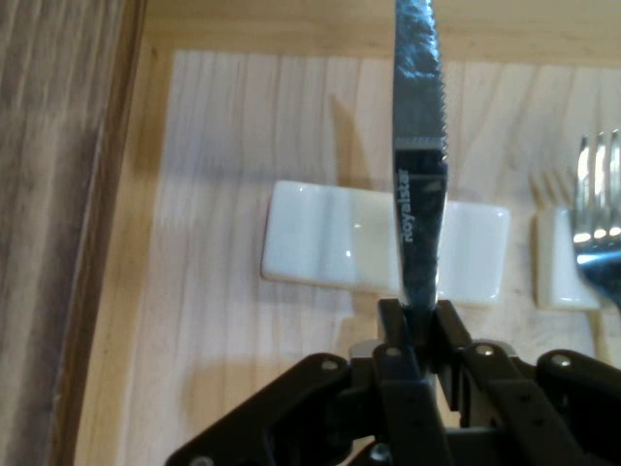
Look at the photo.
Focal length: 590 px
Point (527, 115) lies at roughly 27.9cm from the camera.
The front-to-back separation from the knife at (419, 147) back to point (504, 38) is 10.8cm.
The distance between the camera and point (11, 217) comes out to 17.6cm.
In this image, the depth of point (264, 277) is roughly 26.5cm.
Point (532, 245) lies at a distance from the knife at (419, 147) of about 13.0cm.
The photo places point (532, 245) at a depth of 26.6cm.
